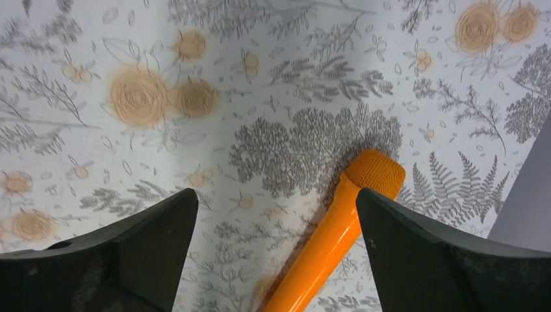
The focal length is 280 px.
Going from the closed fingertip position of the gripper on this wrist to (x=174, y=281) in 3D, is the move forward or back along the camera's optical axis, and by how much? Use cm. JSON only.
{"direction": "back", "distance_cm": 3.3}

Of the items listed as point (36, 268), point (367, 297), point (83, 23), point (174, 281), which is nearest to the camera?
point (36, 268)

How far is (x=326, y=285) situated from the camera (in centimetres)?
29.9

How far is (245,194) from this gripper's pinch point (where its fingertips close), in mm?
105

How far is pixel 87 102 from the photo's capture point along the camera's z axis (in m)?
0.206

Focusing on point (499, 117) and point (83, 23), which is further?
point (499, 117)

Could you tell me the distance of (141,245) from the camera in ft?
0.296

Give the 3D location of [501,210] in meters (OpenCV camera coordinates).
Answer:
(0.244, 0.056, 0.303)

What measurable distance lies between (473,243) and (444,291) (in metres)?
0.015

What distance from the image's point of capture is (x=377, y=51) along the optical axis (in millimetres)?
227

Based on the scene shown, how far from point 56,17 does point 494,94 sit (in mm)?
357

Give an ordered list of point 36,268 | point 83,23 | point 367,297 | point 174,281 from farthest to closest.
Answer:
point 367,297
point 83,23
point 174,281
point 36,268

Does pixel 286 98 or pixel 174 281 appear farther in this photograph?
pixel 286 98

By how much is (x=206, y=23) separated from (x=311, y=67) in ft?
0.279

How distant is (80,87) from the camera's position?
0.662ft

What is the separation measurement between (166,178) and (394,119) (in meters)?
0.204

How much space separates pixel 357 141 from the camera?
0.821ft

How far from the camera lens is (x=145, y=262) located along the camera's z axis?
3.65 inches

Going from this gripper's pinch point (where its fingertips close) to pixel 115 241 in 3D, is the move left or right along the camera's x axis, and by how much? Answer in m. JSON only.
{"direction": "left", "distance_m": 0.045}

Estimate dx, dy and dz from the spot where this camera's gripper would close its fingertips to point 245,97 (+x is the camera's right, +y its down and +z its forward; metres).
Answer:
(-0.025, -0.067, 0.073)

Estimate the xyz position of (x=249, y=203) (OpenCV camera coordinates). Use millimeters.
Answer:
(-25, 39, 253)

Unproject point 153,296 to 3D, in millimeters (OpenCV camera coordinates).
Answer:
(-44, 48, 98)

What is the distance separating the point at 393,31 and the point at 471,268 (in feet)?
0.696

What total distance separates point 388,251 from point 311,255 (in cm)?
15.3

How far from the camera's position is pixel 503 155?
28.0 centimetres

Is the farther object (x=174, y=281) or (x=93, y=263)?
(x=174, y=281)

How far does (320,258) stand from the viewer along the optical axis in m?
0.247
